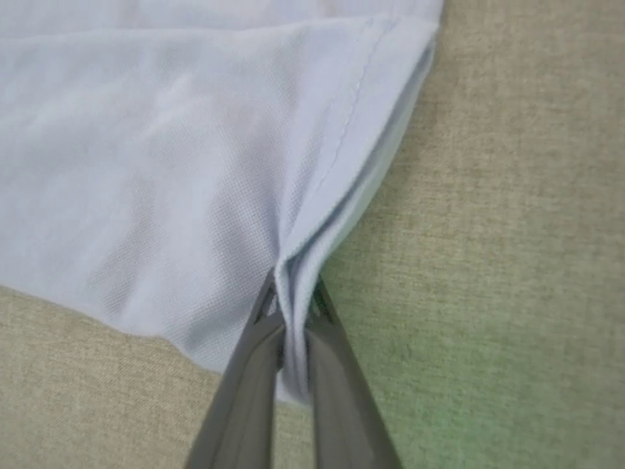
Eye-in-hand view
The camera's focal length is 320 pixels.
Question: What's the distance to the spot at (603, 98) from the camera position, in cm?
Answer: 9.7 cm

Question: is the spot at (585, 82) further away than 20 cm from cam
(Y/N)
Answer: N

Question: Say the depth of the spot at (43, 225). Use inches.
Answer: 4.7 in

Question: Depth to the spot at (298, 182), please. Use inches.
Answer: 3.8 in

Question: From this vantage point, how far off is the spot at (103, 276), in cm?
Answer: 11.0 cm

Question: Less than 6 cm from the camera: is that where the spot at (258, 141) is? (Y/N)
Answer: N

